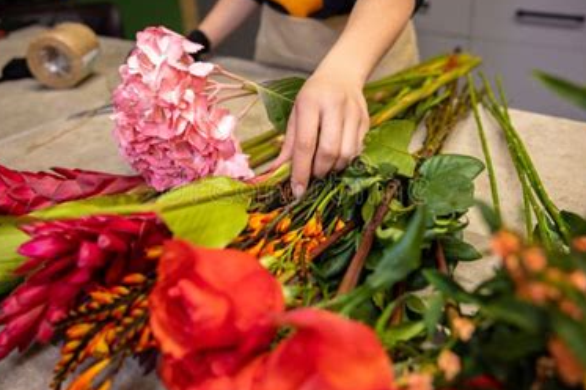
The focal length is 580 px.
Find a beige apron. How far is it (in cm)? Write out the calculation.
Location: (319, 41)
Opposite edges: (258, 36), (417, 54)
Span in pixels = sqrt((417 - 258)^2 + (54 - 36)^2) = 160 px
Actual span ≈ 32.0 cm
Distance from the camera = focal length * actual span / span in pixels = 580 * 32.0 / 160 = 116.0 cm
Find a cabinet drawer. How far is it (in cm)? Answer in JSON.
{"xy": [561, 13], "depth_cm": 171.4}
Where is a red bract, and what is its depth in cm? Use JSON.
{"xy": [69, 272], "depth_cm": 52.5}
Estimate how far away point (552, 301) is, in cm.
37.3
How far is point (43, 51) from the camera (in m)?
1.150
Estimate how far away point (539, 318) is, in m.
0.378
